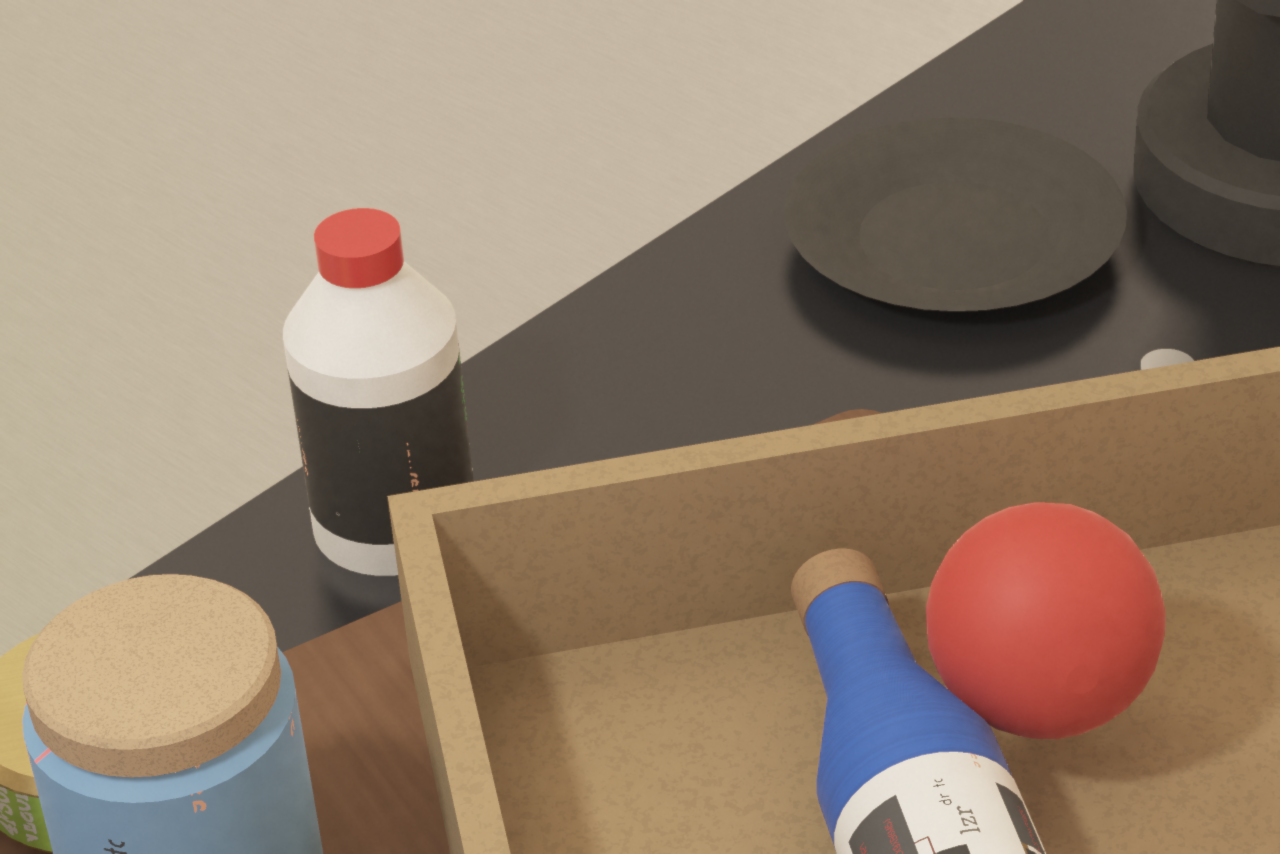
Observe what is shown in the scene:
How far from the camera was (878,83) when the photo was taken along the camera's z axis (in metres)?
2.82

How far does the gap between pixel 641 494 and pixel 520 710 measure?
0.284ft

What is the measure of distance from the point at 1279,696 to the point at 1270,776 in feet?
0.13

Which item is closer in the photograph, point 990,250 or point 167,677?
point 167,677

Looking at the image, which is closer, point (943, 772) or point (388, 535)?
point (943, 772)

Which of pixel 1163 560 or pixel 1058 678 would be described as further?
pixel 1163 560

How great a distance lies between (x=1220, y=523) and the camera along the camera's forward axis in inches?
40.88

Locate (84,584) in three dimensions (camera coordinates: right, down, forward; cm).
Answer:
(-44.3, 12.5, 229.4)

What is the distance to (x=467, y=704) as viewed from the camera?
35.00 inches

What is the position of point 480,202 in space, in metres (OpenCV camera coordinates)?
(-0.149, -0.210, 2.690)

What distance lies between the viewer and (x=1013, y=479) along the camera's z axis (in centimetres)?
100.5

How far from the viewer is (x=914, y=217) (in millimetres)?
1207

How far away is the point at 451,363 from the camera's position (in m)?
1.02

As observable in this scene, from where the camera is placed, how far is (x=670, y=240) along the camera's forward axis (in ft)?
3.97

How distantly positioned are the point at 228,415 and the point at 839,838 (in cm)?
162.7

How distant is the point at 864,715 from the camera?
2.953 ft

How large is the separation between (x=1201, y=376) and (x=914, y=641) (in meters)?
0.14
